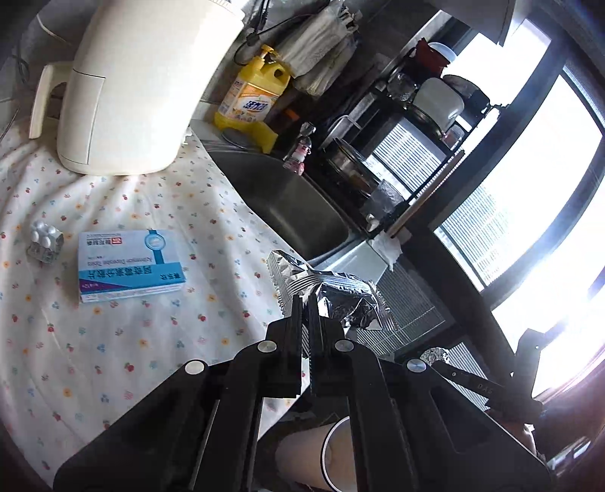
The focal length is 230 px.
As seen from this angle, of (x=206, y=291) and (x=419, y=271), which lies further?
(x=419, y=271)

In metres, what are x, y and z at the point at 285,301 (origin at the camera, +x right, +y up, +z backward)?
(-0.010, -0.036, -0.138)

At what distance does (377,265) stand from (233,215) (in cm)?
35.9

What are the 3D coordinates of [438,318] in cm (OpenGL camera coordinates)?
(53.4, -29.6, -76.6)

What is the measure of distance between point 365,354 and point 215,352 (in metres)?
0.163

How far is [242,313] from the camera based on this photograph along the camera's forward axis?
221 mm

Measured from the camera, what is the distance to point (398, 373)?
6.5cm

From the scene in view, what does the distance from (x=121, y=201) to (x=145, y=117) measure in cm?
10.3

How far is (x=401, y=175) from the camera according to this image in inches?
30.53

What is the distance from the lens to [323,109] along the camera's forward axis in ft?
2.070

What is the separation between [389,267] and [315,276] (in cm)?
47.9

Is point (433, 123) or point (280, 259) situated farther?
point (433, 123)

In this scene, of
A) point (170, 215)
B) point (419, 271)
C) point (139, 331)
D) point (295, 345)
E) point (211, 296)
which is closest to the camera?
point (295, 345)

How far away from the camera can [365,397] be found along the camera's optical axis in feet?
0.172

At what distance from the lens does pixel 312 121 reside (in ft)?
2.121

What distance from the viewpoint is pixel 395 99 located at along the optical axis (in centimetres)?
54.1

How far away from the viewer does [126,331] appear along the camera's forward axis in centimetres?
14.3

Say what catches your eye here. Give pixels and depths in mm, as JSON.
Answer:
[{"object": "sink", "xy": [287, 204], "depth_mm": 645}, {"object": "flowered cloth", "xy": [151, 341], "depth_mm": 153}, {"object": "silver wrapper", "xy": [325, 288], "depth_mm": 144}]
